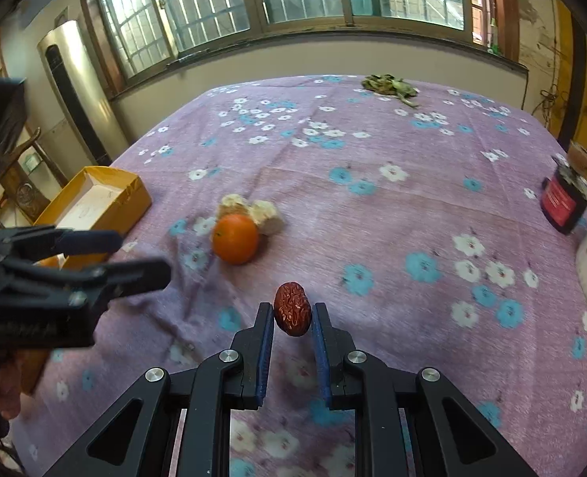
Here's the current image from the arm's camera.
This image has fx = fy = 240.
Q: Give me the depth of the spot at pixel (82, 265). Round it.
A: Somewhere near 0.18 m.
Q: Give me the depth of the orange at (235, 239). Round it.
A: Somewhere near 0.16 m.
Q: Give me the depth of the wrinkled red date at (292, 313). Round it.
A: Somewhere near 0.12 m.
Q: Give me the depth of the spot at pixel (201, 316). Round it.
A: Somewhere near 0.15 m.
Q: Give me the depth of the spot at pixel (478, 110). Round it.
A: Somewhere near 0.31 m.
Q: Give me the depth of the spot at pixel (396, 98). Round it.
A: Somewhere near 0.36 m.
